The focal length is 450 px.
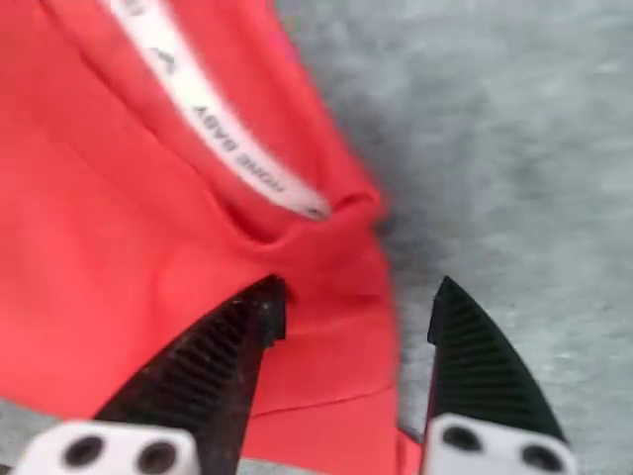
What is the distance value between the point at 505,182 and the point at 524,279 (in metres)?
0.033

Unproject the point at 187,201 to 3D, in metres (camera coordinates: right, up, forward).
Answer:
(-0.032, 0.008, 0.115)

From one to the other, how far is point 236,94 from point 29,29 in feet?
0.143

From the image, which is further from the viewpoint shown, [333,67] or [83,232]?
[83,232]

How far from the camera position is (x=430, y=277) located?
0.126 m

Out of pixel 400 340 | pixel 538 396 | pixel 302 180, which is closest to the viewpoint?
pixel 538 396

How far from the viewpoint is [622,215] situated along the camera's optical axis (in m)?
0.108

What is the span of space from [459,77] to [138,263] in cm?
9.9

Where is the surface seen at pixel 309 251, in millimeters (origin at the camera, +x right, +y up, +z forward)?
(-1, -5, 119)

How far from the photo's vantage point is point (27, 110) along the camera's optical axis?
0.106 m

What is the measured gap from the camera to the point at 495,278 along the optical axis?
0.124 metres

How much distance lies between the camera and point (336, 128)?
0.099 m

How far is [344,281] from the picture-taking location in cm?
12.7

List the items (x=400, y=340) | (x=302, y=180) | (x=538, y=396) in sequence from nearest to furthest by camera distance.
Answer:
(x=538, y=396) < (x=302, y=180) < (x=400, y=340)

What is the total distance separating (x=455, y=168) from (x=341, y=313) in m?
0.056

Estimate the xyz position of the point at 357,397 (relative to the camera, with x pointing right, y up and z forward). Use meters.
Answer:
(0.016, -0.058, 0.159)

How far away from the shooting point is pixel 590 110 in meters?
0.093

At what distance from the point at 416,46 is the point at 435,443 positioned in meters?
0.071

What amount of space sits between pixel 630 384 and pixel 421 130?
0.123 metres

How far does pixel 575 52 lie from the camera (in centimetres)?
8.6

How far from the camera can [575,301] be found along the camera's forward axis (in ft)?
0.418

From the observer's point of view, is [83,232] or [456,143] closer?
[456,143]

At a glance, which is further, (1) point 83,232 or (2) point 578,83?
(1) point 83,232
